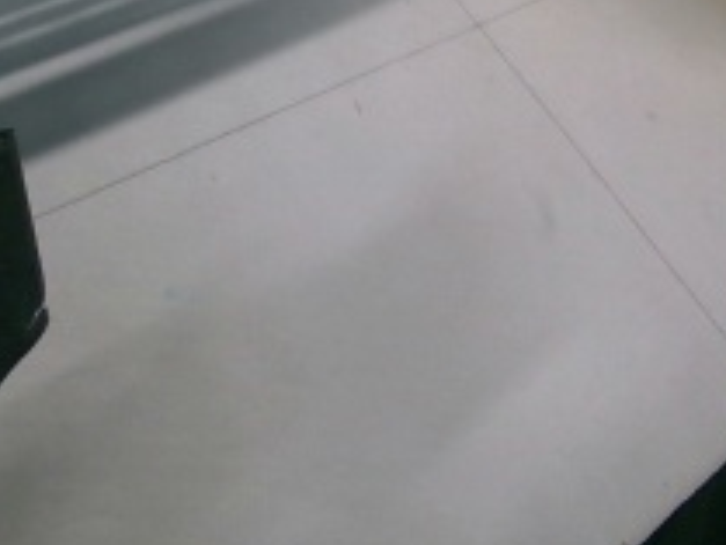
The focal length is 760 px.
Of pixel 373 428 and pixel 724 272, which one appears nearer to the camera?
pixel 373 428

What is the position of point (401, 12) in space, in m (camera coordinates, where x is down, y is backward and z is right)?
(-0.062, -0.177, 0.009)

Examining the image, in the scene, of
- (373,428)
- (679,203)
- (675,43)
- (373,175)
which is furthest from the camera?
(675,43)

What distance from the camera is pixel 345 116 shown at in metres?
0.16

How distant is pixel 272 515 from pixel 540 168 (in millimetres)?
95

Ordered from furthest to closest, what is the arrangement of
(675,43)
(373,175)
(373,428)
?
(675,43) → (373,175) → (373,428)

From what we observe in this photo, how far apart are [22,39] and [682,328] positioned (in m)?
0.15

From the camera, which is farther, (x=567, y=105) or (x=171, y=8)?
(x=567, y=105)

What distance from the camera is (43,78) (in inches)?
5.70

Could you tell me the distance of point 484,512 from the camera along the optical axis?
13.7 centimetres

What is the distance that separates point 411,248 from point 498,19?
70 millimetres

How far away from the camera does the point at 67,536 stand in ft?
0.38

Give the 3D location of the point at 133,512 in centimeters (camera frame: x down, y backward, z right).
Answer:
(3.8, -12.1, -3.7)

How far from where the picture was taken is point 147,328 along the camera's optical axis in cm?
13.3

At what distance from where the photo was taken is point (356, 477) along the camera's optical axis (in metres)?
0.13

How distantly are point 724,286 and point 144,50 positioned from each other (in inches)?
5.42

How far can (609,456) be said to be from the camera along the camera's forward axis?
0.15m

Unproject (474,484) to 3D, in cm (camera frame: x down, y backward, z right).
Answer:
(3.8, -13.9, 2.0)

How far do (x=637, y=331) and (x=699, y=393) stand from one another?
18 millimetres

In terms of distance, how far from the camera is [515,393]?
14.8 cm

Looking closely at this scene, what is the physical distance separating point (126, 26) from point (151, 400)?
7.9 centimetres

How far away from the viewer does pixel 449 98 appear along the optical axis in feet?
0.56

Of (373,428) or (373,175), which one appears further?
(373,175)
